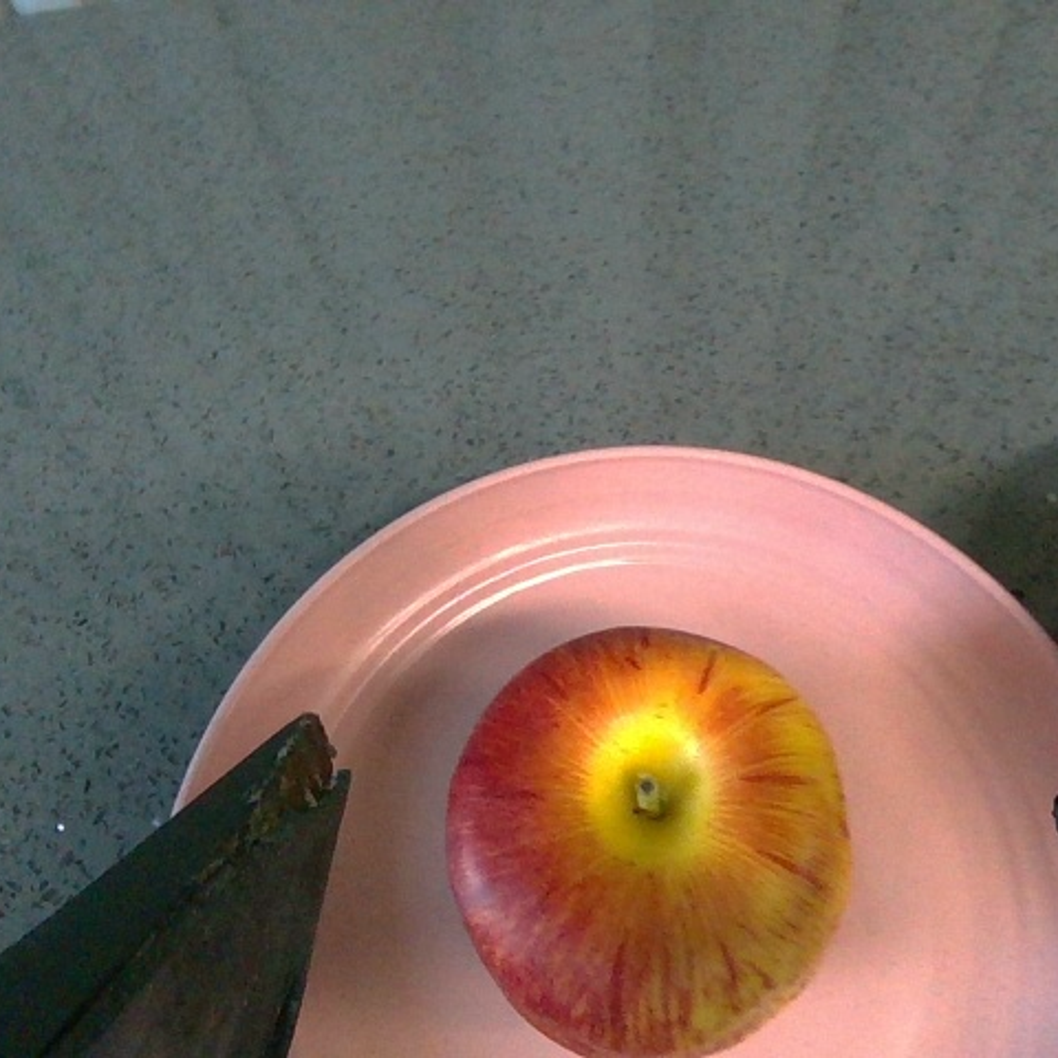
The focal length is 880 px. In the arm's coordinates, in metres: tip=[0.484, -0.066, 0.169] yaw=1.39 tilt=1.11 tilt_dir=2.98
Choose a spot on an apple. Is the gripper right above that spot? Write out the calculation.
Apple: at (651, 860)
Where the gripper would land: (664, 828)
Gap right in the picture ≈ -0.002 m
Gap up in the picture ≈ -0.005 m
Picture right, in the arm's axes = (cos(yaw), sin(yaw)) = (cos(1.39), sin(1.39)) = (0.180, 0.984)
Picture up, in the arm's axes = (-sin(yaw), cos(yaw)) = (-0.984, 0.180)
Move = gap right × picture right + gap up × picture up = -0.002 × (0.180, 0.984) + (-0.005) × (-0.984, 0.180) = (0.005, -0.003) m
Target = tip + move = (0.484, -0.066) + (0.005, -0.003) = (0.489, -0.069) m
Distance to move = √(0.005² + (-0.003)²) = 0.006 m
Lined up (within 0.02 m)? 0.006 < 0.02, so yes
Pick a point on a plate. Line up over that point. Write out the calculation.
Plate: at (948, 704)
Where the gripper would land: (664, 828)
Gap right in the picture ≈ 0.068 m
Gap up in the picture ≈ 0.043 m
Picture right, in the arm's axes = (cos(yaw), sin(yaw)) = (cos(1.39), sin(1.39)) = (0.180, 0.984)
Picture up, in the arm's axes = (-sin(yaw), cos(yaw)) = (-0.984, 0.180)
Move = gap right × picture right + gap up × picture up = 0.068 × (0.180, 0.984) + 0.043 × (-0.984, 0.180) = (-0.030, 0.075) m
Target = tip + move = (0.484, -0.066) + (-0.030, 0.075) = (0.454, 0.009) m
Distance to move = √((-0.030)² + 0.075²) = 0.081 m
Lined up before the move (within 0.02 m)? 0.081 ≥ 0.02, so no
